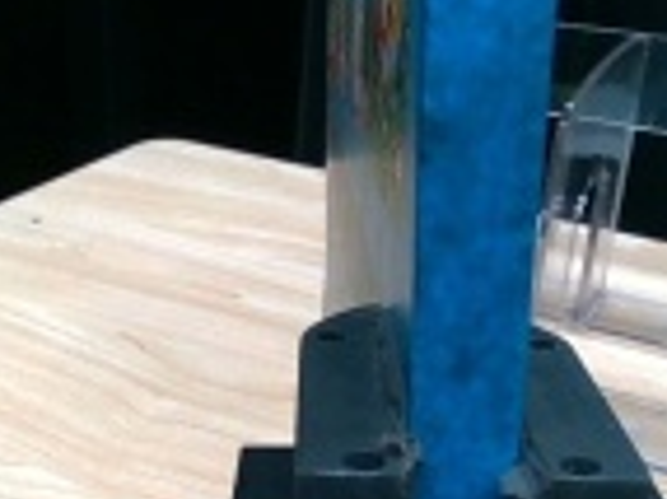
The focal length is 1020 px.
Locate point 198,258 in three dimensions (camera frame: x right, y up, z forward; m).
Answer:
(-0.068, -0.006, 0.517)

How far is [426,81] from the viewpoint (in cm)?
7.1

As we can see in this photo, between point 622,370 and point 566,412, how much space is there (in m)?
0.353

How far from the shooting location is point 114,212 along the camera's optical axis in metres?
0.569

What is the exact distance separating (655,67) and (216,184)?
0.909ft

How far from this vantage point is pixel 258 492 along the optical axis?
9.1 cm

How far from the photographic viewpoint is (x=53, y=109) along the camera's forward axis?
4.579ft

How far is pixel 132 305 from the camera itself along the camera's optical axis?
0.468m

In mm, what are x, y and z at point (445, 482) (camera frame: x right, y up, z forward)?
(9, -18, 77)

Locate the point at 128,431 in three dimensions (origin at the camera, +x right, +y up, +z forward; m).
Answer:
(-0.076, -0.068, 0.374)

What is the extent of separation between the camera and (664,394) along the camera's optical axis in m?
0.407

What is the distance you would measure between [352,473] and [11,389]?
0.350 metres

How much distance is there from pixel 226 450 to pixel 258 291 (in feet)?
0.433

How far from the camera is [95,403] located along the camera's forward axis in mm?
391

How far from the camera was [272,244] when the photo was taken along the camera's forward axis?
0.536 m

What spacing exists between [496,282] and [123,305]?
409mm

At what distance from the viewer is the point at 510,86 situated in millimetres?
71
